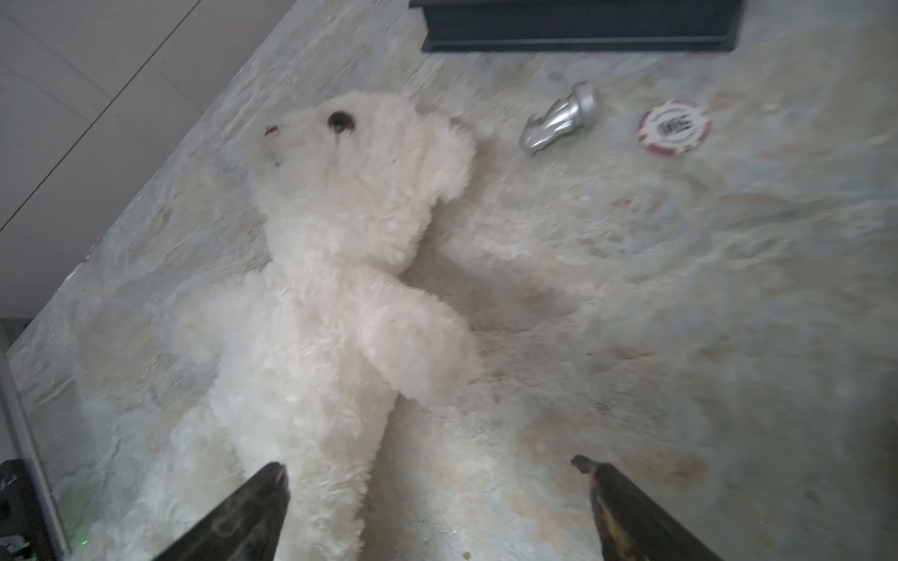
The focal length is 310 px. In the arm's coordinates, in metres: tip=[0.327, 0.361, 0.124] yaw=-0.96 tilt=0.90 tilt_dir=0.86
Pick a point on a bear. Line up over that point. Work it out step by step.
Bear: at (330, 291)
Where the gripper would land: (481, 462)
Offset right in the image ≈ -0.060 m
Offset up in the image ≈ 0.077 m
Image right, in the arm's axes = (cos(yaw), sin(yaw)) = (cos(-0.96), sin(-0.96)) = (0.574, -0.819)
Image up, in the arm's axes = (-sin(yaw), cos(yaw)) = (0.819, 0.574)
Move = offset right * image right + offset up * image up = -0.060 * (0.574, -0.819) + 0.077 * (0.819, 0.574) = (0.029, 0.093) m
Goal = tip + move = (0.327, 0.361) + (0.029, 0.093) = (0.356, 0.454) m
Length of the move = sqrt(0.029^2 + 0.093^2) = 0.097 m
Lined up already (within 0.02 m)? 0.097 >= 0.02, so no
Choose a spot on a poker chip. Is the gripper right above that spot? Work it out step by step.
Poker chip: at (675, 127)
Where the gripper would land: (481, 462)
Offset right in the image ≈ 0.143 m
Offset up in the image ≈ 0.189 m
Image right, in the arm's axes = (cos(yaw), sin(yaw)) = (cos(-0.96), sin(-0.96)) = (0.574, -0.819)
Image up, in the arm's axes = (-sin(yaw), cos(yaw)) = (0.819, 0.574)
Move = offset right * image right + offset up * image up = 0.143 * (0.574, -0.819) + 0.189 * (0.819, 0.574) = (0.237, -0.009) m
Goal = tip + move = (0.327, 0.361) + (0.237, -0.009) = (0.564, 0.352) m
Length of the move = sqrt(0.237^2 + (-0.009)^2) = 0.237 m
Lined up (within 0.02 m)? 0.237 >= 0.02, so no
